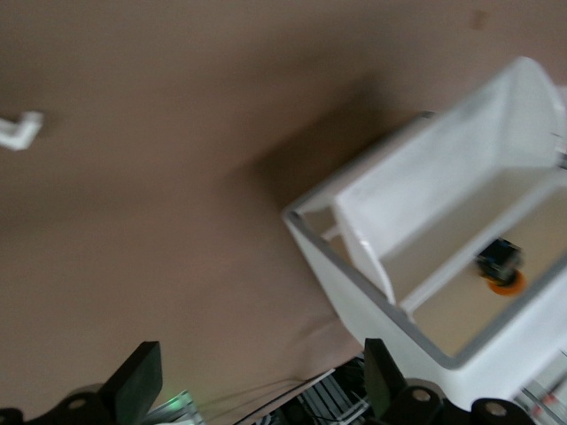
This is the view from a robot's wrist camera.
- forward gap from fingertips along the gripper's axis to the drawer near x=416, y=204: 256 mm
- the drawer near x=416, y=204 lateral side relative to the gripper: right
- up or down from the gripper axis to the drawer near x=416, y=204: up
